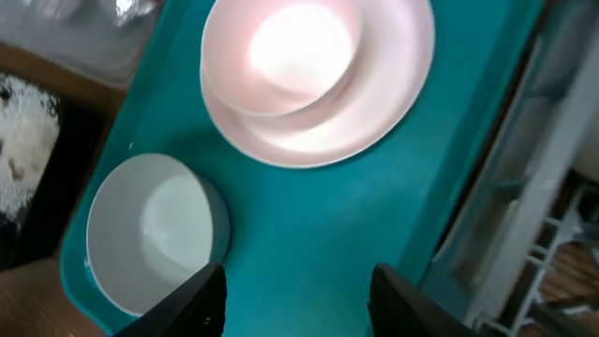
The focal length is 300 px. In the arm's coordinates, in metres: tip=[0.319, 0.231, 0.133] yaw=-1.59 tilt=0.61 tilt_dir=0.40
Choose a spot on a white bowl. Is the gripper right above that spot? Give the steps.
White bowl: pixel (150, 233)
Spot straight below the gripper: (349, 235)
Gap right in the image ≈ -0.183 m
Gap up in the image ≈ -0.005 m
Image right, in the arm's axes = (cos(yaw), sin(yaw)) = (cos(-1.59), sin(-1.59)) = (-0.019, -1.000)
Image up, in the arm's axes = (-sin(yaw), cos(yaw)) = (1.000, -0.019)
Move = gap right × image right + gap up × image up = -0.183 × (-0.019, -1.000) + (-0.005) × (1.000, -0.019) = (-0.002, 0.183) m
New position = tip + move = (0.319, 0.231) + (-0.002, 0.183) = (0.317, 0.414) m
Distance to move = √((-0.002)² + 0.183²) = 0.183 m
Lined up (within 0.02 m)? 0.183 ≥ 0.02, so no
